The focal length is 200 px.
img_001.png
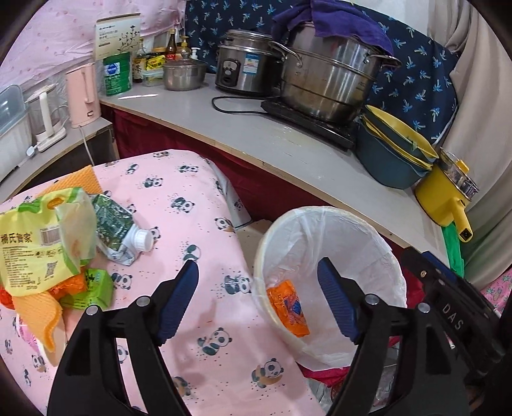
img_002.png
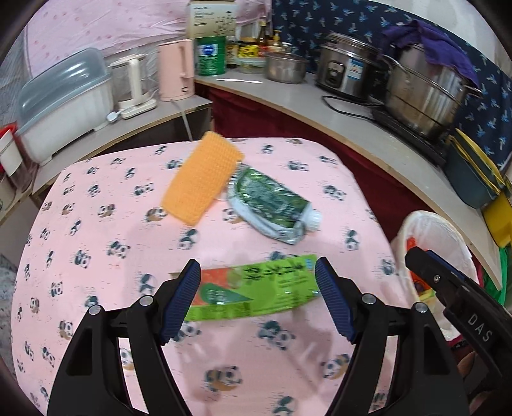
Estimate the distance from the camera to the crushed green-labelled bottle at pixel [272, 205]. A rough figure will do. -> approximately 263 mm
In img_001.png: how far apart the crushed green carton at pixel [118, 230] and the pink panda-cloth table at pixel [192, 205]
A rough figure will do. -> approximately 119 mm
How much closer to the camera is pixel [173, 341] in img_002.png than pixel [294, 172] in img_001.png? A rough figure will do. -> 200 mm
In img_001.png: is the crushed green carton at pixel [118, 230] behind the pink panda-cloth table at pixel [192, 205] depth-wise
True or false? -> false
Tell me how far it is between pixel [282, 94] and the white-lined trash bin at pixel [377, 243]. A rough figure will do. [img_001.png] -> approximately 472 mm
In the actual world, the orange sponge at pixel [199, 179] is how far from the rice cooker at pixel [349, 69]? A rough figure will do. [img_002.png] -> approximately 660 mm
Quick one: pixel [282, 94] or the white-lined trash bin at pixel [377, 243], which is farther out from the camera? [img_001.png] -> pixel [282, 94]
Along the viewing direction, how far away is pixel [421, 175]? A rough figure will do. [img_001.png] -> approximately 338 mm
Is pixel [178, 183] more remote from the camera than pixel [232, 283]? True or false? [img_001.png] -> true
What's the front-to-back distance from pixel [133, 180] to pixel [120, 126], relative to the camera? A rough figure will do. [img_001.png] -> approximately 345 mm
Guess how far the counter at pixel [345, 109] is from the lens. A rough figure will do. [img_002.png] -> approximately 524 mm
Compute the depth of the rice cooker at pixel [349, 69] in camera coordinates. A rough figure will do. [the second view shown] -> approximately 518 mm
